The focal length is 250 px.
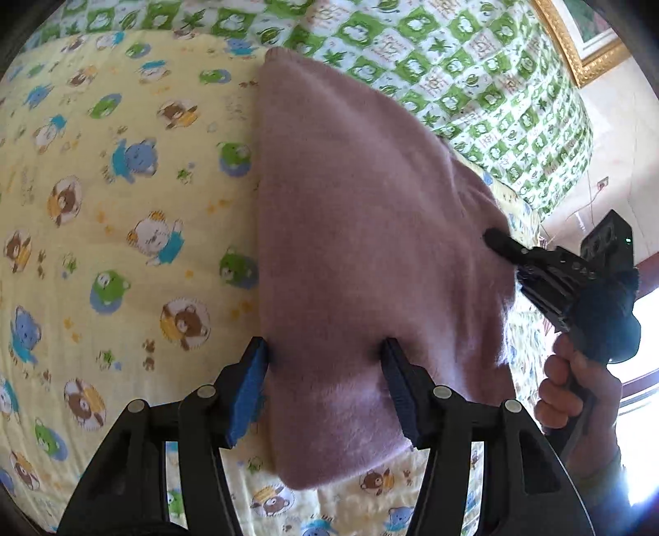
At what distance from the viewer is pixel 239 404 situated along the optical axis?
7.2cm

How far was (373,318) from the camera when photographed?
0.123 m

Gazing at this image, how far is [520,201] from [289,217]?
22.44 inches

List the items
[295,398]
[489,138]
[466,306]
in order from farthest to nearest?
[489,138]
[466,306]
[295,398]

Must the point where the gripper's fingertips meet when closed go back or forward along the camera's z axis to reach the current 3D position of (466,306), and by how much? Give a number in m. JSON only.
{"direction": "forward", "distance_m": 0.036}

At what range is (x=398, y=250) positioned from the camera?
0.474 feet

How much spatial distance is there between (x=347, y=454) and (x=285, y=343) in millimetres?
68

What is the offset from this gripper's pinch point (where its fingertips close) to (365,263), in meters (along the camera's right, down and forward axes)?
(0.021, -0.040, 0.000)

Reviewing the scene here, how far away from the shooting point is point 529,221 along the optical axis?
17.59 inches

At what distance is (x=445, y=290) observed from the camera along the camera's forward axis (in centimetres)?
16.1

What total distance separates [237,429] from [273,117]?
17.3 centimetres

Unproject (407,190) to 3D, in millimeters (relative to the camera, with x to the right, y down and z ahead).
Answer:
(56, -58, 163)

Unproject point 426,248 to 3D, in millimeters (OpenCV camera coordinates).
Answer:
(66, -17, 158)

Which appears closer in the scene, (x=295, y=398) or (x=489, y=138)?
(x=295, y=398)

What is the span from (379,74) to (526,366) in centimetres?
49.2

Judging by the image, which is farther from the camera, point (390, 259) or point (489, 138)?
point (489, 138)

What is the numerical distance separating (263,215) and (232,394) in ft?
0.300

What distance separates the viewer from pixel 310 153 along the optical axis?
138mm

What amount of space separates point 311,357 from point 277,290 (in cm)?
3.6

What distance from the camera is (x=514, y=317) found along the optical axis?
30.7cm

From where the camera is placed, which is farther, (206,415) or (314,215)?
(314,215)

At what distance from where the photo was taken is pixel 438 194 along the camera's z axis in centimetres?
18.2

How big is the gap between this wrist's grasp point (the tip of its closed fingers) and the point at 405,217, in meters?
0.091

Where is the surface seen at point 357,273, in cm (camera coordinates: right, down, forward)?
(1.6, 0.0, 12.7)

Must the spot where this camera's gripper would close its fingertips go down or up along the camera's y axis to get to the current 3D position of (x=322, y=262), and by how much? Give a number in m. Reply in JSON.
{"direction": "up", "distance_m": 0.040}

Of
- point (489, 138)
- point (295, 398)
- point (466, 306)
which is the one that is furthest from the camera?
point (489, 138)

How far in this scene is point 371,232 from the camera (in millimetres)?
138
